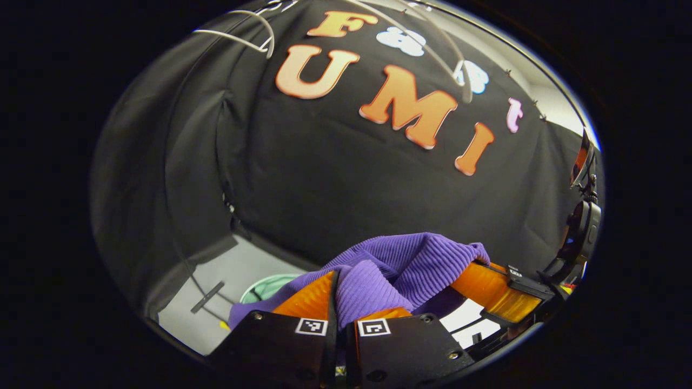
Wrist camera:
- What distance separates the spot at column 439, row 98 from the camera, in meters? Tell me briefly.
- In this image, the depth of the spot at column 439, row 98 is roughly 0.495 meters.
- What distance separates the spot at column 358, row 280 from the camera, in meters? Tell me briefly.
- In this image, the depth of the spot at column 358, row 280 is roughly 0.104 meters.
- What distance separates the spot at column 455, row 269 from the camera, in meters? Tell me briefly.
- In this image, the depth of the spot at column 455, row 269 is roughly 0.102 meters.
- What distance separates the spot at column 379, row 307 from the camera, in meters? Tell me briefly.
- In this image, the depth of the spot at column 379, row 307 is roughly 0.082 meters.
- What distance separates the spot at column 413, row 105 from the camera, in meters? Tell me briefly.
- In this image, the depth of the spot at column 413, row 105 is roughly 0.529 meters.
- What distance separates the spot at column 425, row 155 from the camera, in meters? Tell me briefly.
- In this image, the depth of the spot at column 425, row 155 is roughly 0.621 meters.
